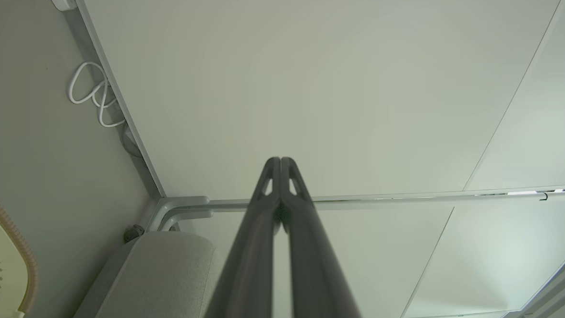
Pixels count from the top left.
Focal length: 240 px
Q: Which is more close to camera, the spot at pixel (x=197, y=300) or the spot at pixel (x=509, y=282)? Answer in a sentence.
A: Comparing the spot at pixel (x=197, y=300) with the spot at pixel (x=509, y=282), the nearer to the camera is the spot at pixel (x=197, y=300).
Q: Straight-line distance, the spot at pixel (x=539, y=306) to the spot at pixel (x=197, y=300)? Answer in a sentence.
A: Measured in 3D, the distance from the spot at pixel (x=539, y=306) to the spot at pixel (x=197, y=300) is 213.6 centimetres.
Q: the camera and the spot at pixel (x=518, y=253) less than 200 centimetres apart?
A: Yes
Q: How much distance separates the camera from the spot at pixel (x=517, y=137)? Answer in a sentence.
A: In this image, the depth of the spot at pixel (x=517, y=137) is roughly 76.6 centimetres.
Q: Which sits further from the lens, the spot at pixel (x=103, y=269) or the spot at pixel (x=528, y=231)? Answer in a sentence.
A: Out of the spot at pixel (x=528, y=231) and the spot at pixel (x=103, y=269), the one further from the camera is the spot at pixel (x=528, y=231).
